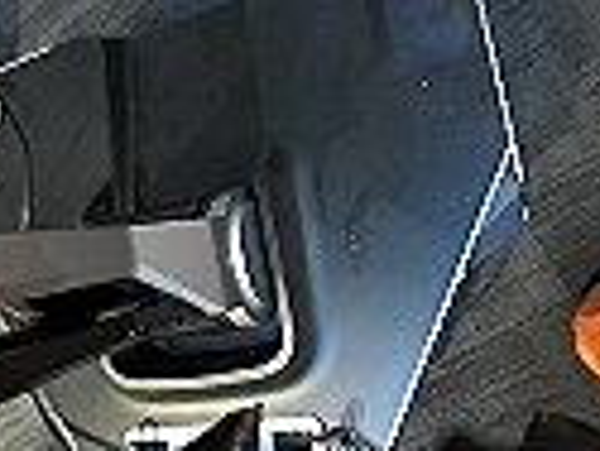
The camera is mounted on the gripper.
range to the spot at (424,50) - 394 millimeters
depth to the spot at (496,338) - 633 millimeters
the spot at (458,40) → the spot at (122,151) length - 392 millimeters
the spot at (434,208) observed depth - 379 millimeters
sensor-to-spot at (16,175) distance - 554 millimeters
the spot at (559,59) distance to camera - 608 millimeters
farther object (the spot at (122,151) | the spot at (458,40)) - the spot at (122,151)
